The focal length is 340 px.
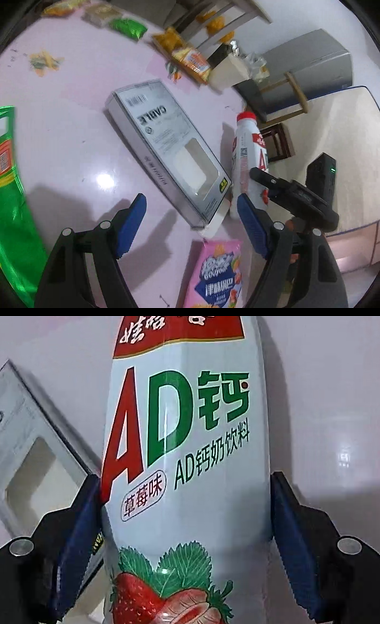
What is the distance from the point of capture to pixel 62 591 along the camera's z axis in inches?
2.99

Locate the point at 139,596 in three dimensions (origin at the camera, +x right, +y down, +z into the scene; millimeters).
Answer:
(-15, 39, 96)

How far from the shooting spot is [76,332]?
0.756 feet

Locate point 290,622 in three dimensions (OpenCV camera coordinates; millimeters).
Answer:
(45, 72, 139)

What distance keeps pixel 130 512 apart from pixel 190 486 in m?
0.02

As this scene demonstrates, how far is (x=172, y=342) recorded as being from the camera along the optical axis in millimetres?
98

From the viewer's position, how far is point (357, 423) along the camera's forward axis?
0.442 feet

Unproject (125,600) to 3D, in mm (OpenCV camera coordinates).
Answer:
(-19, 42, 98)

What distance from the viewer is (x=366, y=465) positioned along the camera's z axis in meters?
0.13

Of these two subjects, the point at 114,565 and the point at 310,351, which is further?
the point at 310,351

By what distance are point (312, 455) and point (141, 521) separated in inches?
3.38

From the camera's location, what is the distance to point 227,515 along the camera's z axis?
0.321 ft

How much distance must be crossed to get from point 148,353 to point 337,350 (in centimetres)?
9.5

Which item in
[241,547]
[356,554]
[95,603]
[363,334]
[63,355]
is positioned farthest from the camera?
[63,355]

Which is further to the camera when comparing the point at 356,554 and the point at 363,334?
the point at 363,334

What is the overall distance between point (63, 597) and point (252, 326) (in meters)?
0.11

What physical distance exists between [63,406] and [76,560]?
0.17 meters

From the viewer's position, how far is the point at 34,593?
0.07 meters

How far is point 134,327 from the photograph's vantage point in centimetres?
10.7

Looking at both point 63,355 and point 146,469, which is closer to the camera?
point 146,469

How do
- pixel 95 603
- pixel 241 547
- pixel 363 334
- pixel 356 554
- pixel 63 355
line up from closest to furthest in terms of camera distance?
pixel 356 554, pixel 241 547, pixel 363 334, pixel 95 603, pixel 63 355

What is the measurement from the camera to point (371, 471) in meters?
0.13

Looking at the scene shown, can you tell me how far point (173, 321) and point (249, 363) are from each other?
0.097ft
